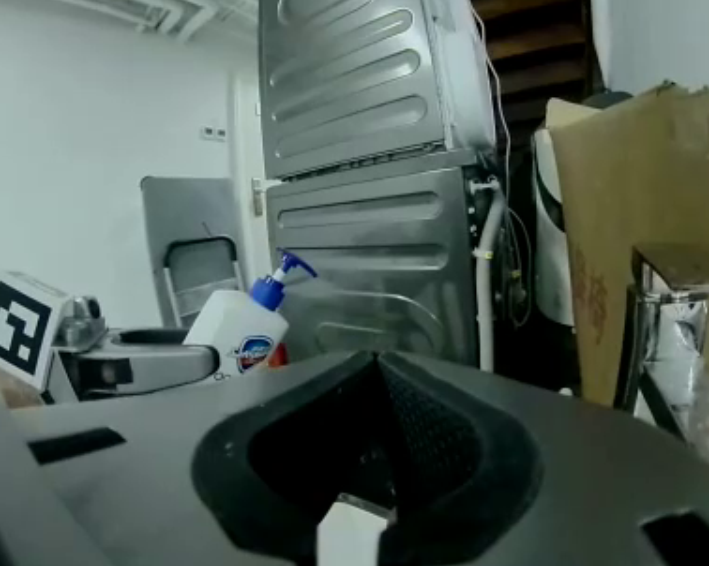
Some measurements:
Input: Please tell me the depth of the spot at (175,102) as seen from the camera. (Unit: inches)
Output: 62.8 inches.
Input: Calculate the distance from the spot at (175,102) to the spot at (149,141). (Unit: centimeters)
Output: 36.8 centimeters.
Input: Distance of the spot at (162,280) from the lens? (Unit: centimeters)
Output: 155.4 centimeters.
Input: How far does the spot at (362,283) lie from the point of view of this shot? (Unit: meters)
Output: 0.597 meters.
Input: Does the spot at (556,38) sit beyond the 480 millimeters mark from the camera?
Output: Yes.
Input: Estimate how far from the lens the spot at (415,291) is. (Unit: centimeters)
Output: 53.9 centimeters.
